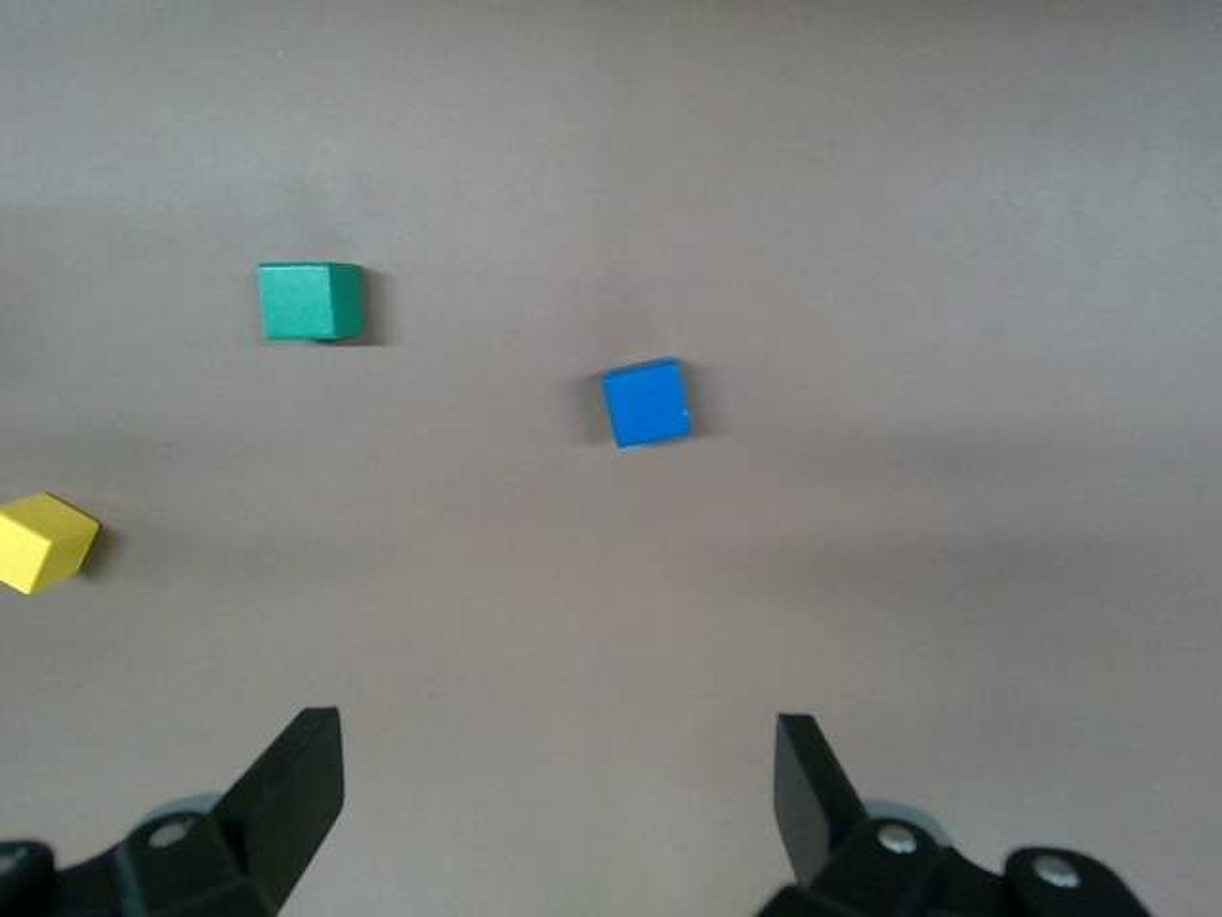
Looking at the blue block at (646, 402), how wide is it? approximately 5.0 cm
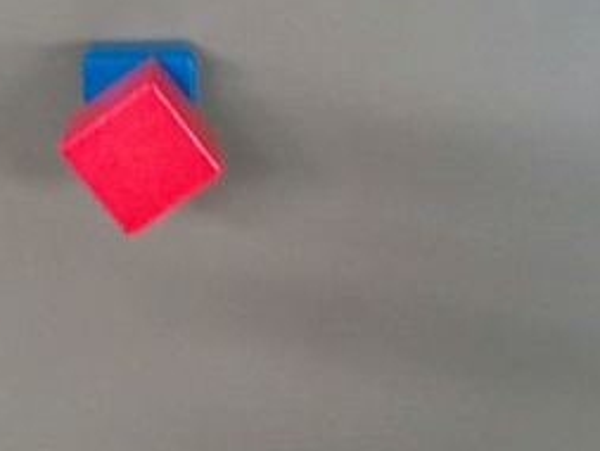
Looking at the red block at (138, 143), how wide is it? approximately 5.3 cm
